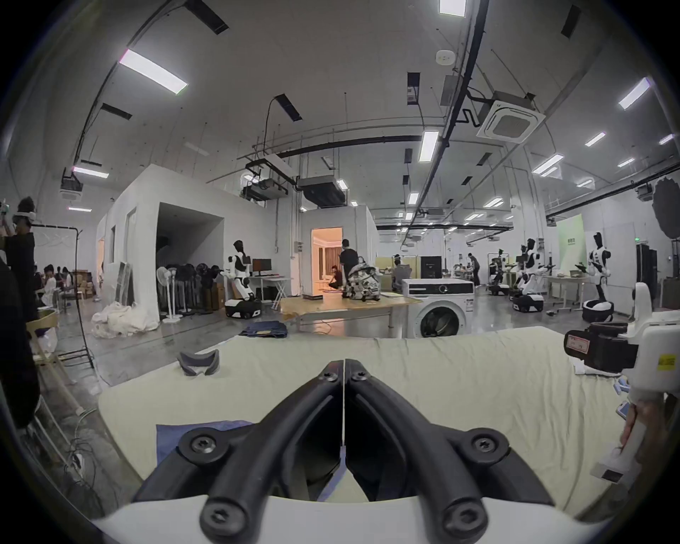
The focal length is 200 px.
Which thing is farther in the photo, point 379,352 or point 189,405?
point 379,352

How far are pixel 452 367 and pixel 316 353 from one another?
621 millimetres

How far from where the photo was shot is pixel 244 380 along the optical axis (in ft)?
2.055

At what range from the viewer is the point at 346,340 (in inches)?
43.41

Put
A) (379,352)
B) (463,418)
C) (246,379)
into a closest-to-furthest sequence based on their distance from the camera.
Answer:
(463,418), (246,379), (379,352)

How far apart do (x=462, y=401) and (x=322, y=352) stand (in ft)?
2.142

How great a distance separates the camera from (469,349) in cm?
84.2

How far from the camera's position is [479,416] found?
1.259 feet

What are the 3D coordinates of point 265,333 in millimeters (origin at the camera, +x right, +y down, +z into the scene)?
(-447, 364, 1122)

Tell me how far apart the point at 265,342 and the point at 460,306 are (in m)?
1.433

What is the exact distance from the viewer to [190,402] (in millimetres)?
432

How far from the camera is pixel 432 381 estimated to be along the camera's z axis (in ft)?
2.052

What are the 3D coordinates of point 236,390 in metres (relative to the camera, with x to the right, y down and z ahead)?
(-0.359, 0.404, 0.559)

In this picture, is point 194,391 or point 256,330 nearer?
point 194,391

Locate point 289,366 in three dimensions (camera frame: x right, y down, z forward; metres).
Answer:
(-0.212, 0.391, 0.767)

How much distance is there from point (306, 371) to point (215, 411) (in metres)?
0.382

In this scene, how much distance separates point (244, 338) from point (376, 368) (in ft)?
2.529

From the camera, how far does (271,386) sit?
61.1 centimetres

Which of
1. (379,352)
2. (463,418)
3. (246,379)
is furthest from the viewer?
(379,352)

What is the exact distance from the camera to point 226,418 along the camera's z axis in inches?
16.31

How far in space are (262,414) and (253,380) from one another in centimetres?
19.3

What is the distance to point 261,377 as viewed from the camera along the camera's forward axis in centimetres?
66.7

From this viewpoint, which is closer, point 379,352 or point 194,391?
point 194,391
